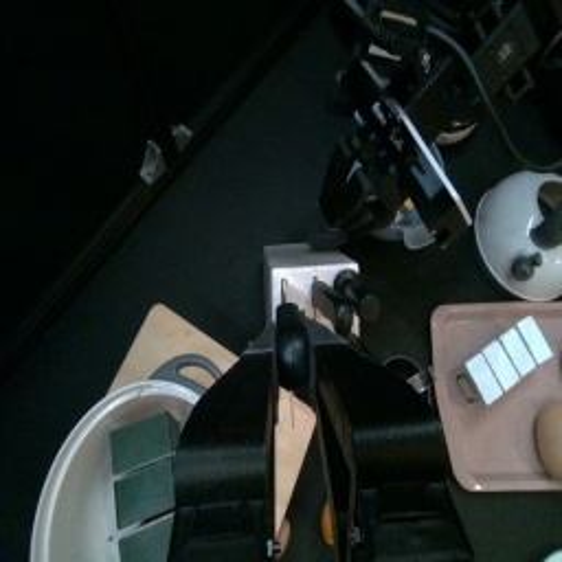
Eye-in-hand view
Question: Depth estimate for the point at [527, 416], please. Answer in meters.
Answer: 0.371

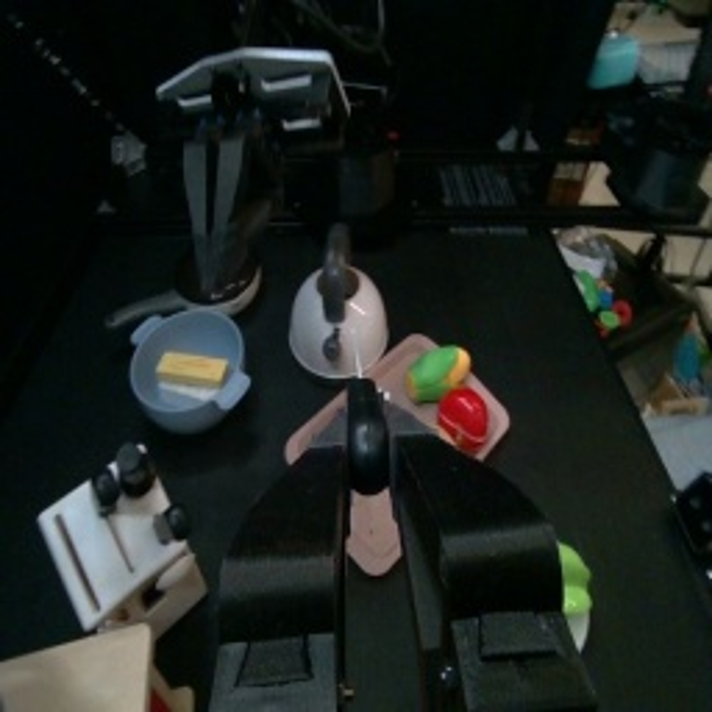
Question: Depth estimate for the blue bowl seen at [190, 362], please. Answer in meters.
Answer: 0.482

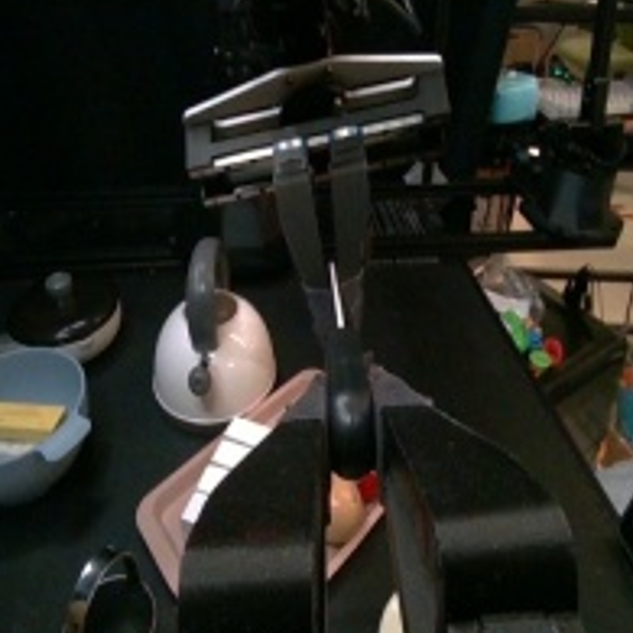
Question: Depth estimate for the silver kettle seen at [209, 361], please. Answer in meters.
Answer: 0.451

